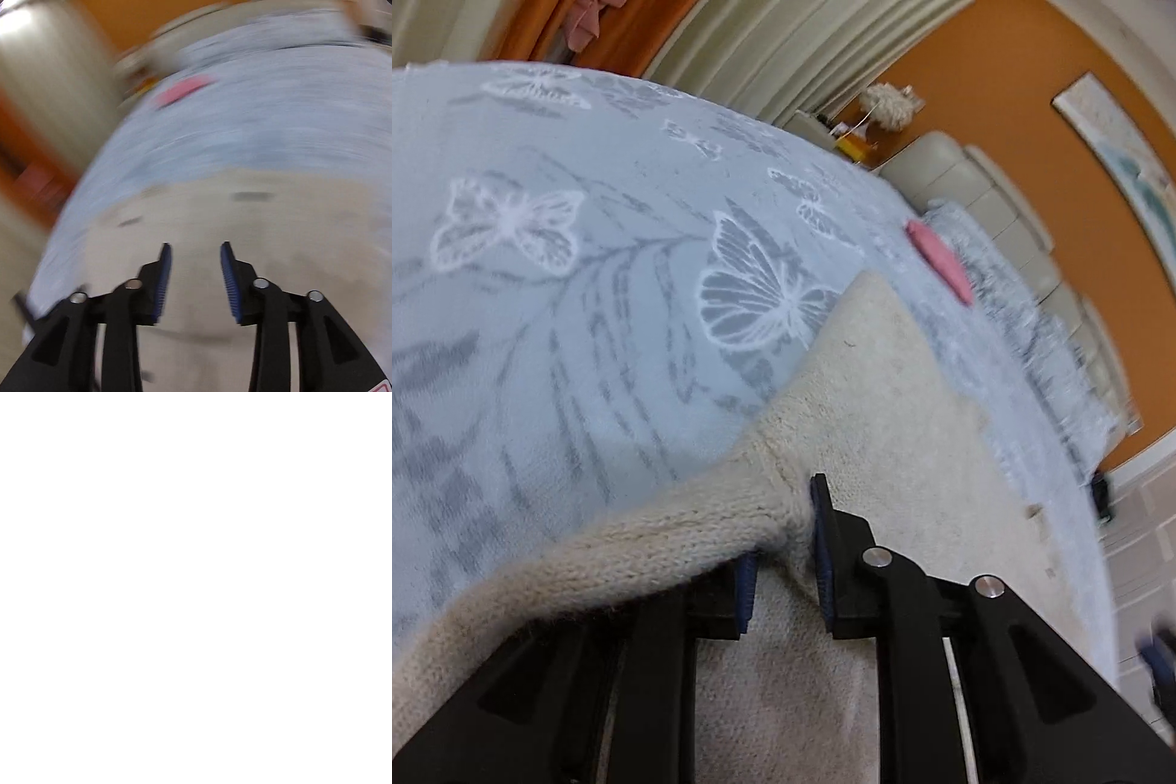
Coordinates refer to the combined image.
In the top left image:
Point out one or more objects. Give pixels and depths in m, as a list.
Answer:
- sweater [284,217]: 0.198 m

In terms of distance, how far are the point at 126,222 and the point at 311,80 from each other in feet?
1.895

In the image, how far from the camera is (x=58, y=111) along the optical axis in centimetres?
103.0

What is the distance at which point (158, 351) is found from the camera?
5.98 inches

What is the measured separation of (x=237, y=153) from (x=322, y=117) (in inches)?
7.24

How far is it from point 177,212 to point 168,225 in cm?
2.4

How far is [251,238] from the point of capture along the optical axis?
0.666 ft

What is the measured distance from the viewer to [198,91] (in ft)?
2.122

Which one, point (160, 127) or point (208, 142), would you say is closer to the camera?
point (208, 142)

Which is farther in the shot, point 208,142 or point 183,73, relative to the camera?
point 183,73

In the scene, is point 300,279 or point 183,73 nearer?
point 300,279

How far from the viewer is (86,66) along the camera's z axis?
4.042 feet

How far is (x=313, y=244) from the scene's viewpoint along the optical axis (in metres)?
0.162

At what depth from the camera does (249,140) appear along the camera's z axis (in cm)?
31.4

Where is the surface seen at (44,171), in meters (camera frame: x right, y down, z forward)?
(-1.062, -0.187, 0.990)

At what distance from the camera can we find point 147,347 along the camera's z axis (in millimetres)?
160

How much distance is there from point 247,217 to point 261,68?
64.5 cm

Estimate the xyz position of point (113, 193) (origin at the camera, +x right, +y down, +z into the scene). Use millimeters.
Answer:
(-202, -6, 427)
